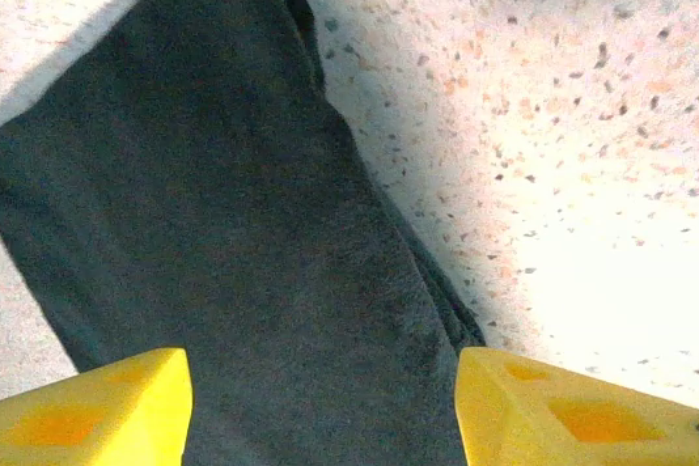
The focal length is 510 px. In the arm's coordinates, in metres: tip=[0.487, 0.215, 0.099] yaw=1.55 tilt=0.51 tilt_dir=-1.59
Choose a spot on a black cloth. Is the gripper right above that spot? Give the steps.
Black cloth: pixel (179, 198)
Spot straight below the gripper: (452, 191)
Error right in the picture ≈ -0.100 m
Error up in the picture ≈ -0.019 m
Picture right, in the arm's axes = (cos(yaw), sin(yaw)) = (cos(1.55), sin(1.55)) = (0.021, 1.000)
Picture up, in the arm's axes = (-sin(yaw), cos(yaw)) = (-1.000, 0.021)
Move = error right * picture right + error up * picture up = -0.100 * (0.021, 1.000) + (-0.019) * (-1.000, 0.021) = (0.017, -0.100) m
New position = tip + move = (0.487, 0.215) + (0.017, -0.100) = (0.504, 0.115) m
Length of the move = sqrt(0.017^2 + (-0.100)^2) = 0.101 m
Lined up (within 0.02 m)? 0.101 >= 0.02, so no
